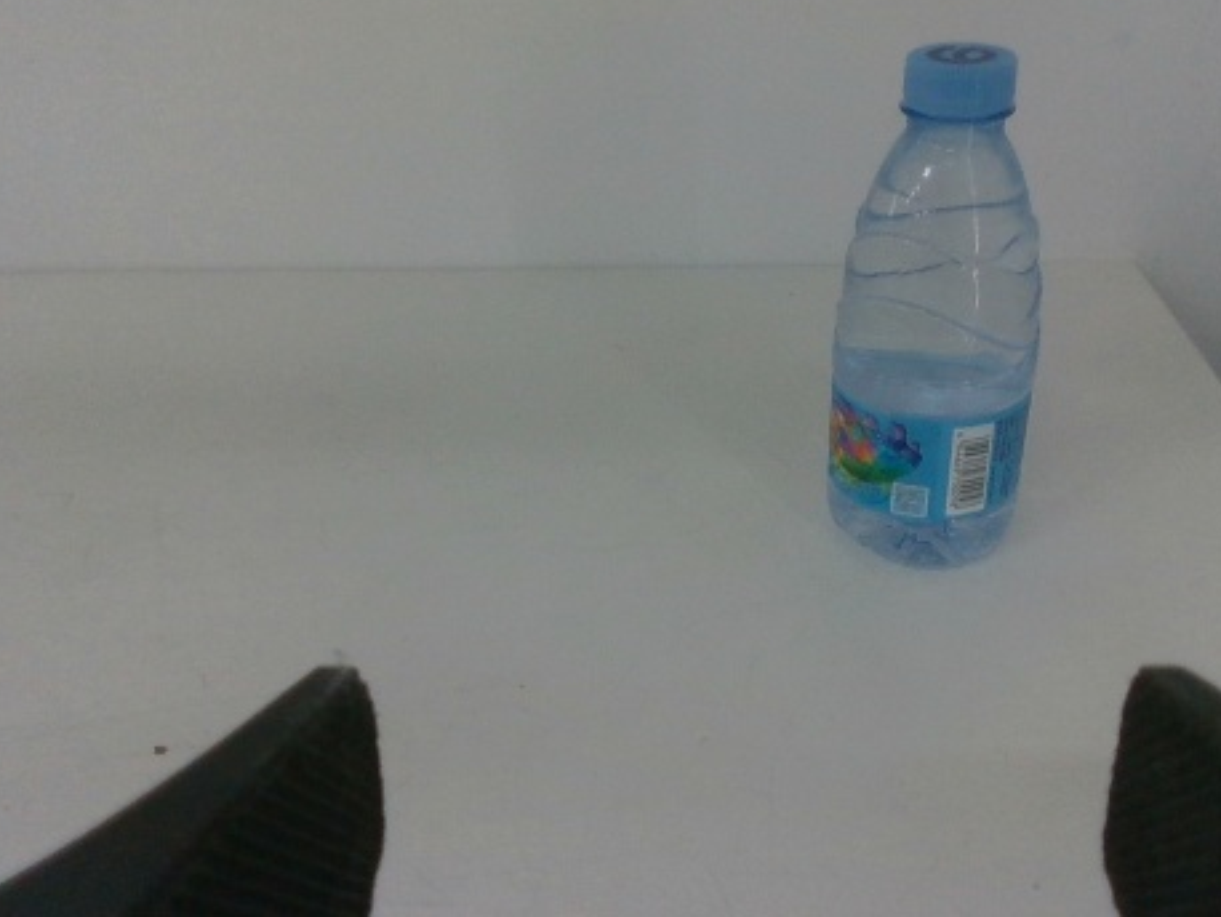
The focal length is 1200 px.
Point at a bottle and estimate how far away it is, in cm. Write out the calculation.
Pixel: (934, 355)
Edges: (923, 566), (954, 45)
Span in pixels = sqrt((954 - 923)**2 + (566 - 45)**2) = 522 px
Physical span ~ 16.2 cm
Distance from the camera = focal length * physical span / span in pixels = 1200 * 16.2 / 522 = 37.2 cm
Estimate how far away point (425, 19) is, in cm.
56.4
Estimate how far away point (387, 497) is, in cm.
45.2
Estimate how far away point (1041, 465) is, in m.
0.464
